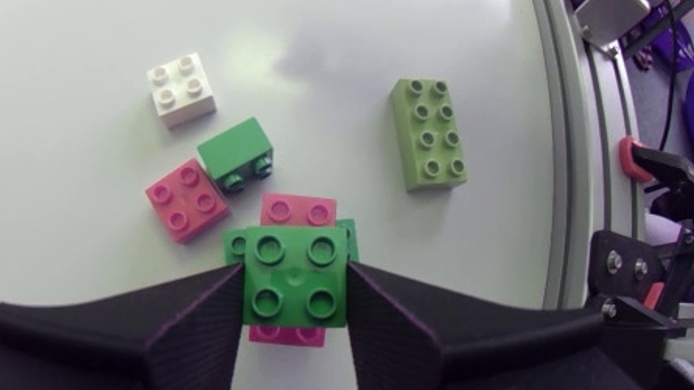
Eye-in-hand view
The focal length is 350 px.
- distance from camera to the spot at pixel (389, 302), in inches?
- 2.5 in
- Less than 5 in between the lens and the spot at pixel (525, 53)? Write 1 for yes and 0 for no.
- 0
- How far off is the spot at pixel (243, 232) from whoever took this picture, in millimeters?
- 158 mm
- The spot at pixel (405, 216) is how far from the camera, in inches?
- 7.8 in
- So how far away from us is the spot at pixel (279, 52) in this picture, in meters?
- 0.204 m
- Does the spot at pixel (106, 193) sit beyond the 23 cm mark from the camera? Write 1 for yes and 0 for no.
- 0
